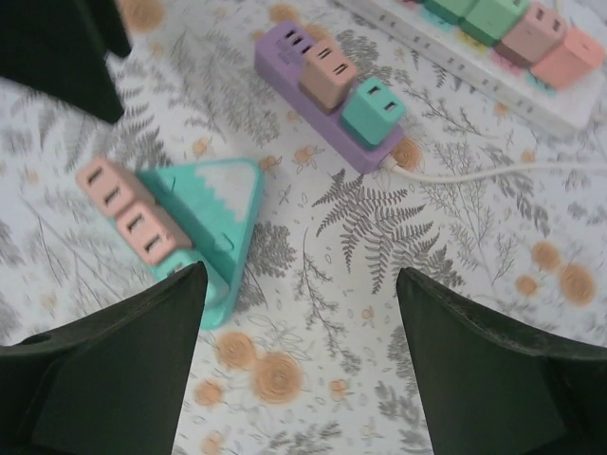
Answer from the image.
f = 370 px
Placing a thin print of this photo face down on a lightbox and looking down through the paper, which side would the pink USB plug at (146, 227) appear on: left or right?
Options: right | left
right
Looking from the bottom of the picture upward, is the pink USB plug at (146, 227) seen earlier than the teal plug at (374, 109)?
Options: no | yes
yes
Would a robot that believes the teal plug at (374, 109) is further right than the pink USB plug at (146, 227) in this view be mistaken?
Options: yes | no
no
